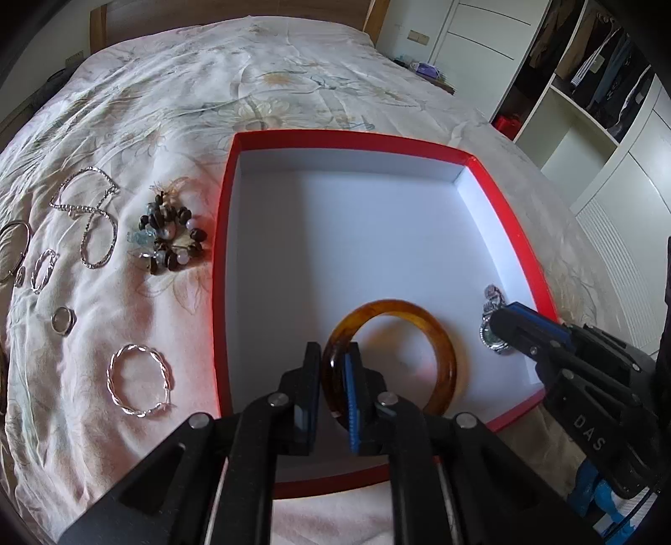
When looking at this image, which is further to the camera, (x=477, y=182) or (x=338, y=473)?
(x=477, y=182)

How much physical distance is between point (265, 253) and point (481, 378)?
15.8 centimetres

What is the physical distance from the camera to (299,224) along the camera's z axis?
16.4 cm

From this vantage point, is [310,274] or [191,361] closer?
[191,361]

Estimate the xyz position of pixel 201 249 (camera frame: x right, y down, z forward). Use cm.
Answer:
(-7.7, -2.0, 13.8)

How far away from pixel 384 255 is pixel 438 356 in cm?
7.3

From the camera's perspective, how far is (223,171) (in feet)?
0.572

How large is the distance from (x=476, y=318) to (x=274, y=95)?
1.120ft

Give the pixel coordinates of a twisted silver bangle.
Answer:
[139, 379]

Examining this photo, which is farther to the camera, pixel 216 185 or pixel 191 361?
pixel 216 185

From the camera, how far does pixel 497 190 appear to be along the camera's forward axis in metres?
0.173

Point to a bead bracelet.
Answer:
[167,234]

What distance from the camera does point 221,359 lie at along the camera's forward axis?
0.302 feet

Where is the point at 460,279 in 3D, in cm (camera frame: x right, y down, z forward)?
(9.3, -0.2, 17.1)

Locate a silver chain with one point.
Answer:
[93,220]

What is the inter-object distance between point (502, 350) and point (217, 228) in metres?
0.188

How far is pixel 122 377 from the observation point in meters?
0.097

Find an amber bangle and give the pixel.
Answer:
[444,360]

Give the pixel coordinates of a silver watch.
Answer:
[488, 330]

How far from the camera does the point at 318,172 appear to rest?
0.189m

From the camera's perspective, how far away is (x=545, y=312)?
137 millimetres

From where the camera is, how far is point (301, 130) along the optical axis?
15.7cm
